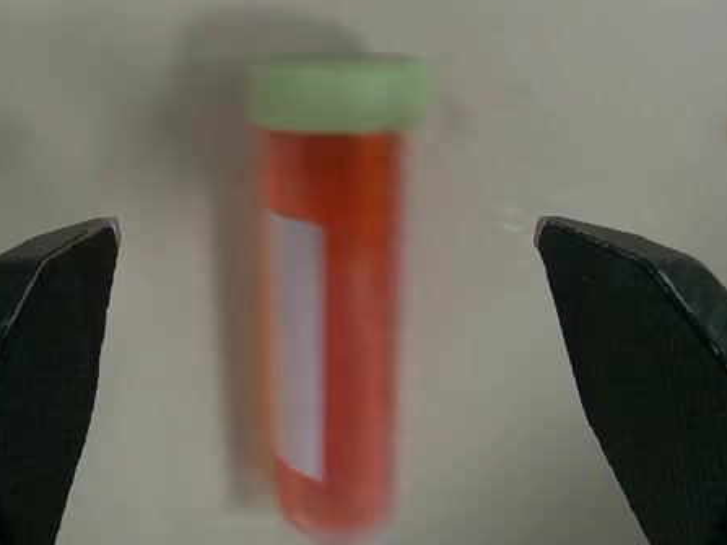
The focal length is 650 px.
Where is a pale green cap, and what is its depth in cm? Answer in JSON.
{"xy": [300, 93], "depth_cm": 11.6}
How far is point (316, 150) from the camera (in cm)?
11.9
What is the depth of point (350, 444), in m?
0.131
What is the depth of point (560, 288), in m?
0.094
